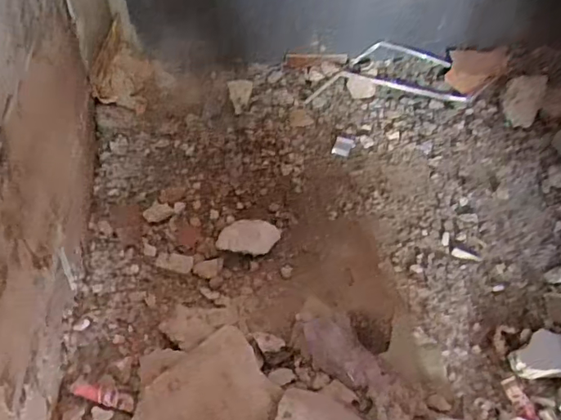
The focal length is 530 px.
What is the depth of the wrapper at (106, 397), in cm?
77.2
